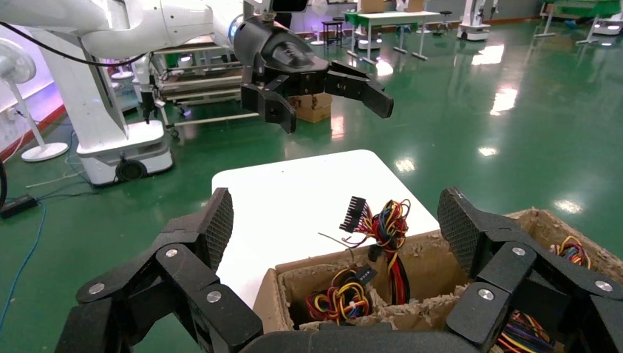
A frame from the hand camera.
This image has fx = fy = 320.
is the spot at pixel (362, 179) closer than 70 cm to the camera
no
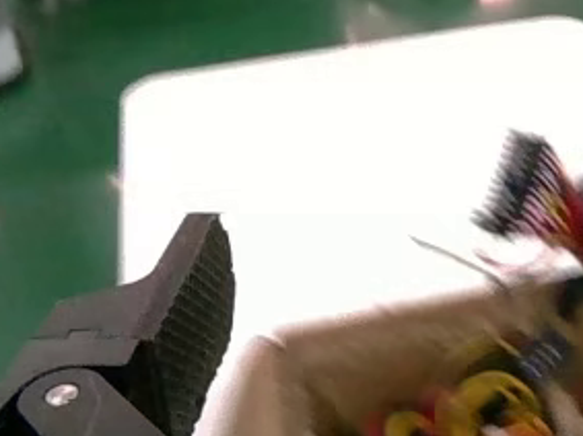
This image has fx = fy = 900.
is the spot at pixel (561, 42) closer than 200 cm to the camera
yes
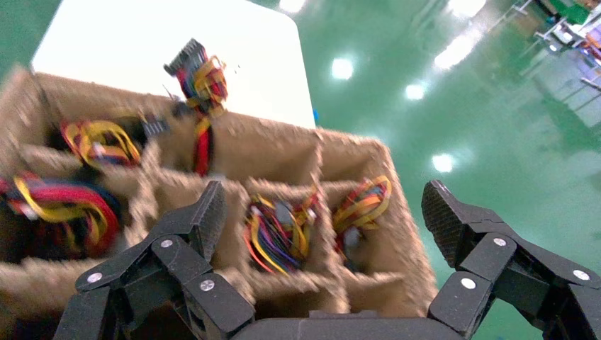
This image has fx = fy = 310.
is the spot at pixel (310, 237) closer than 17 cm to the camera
no
